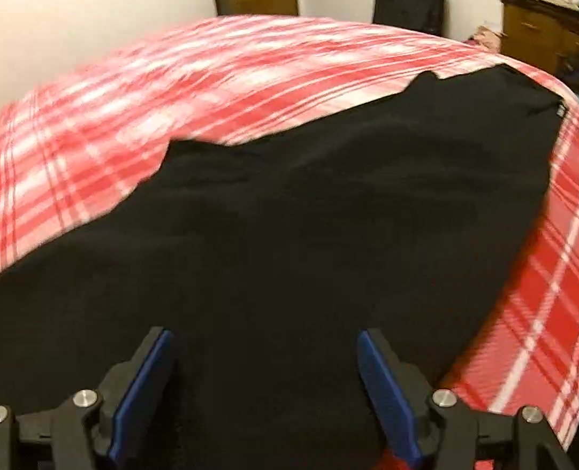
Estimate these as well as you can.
Is the pants @ (273, 232) further back in the scene than the point at (208, 4)? Return a boolean. Answer: False
Is the point at (159, 71) further back in the scene than the point at (536, 153)? Return a boolean. Answer: True
Is the point at (455, 113) further back in the scene than the point at (30, 36)? Return a boolean. Answer: False
Is the point at (419, 107) further back in the scene than the point at (85, 68)? Return a boolean. Answer: False
If you measured straight from the pants @ (273, 232) to the point at (85, 68) with a ruler, what would you get? Answer: 115.7 centimetres
How far do you reckon the point at (159, 71) is from the point at (30, 36)? Answer: 169.4 centimetres
Measure the straight-line distance from the point at (536, 153) to the point at (455, 113). Answer: 8.9 centimetres
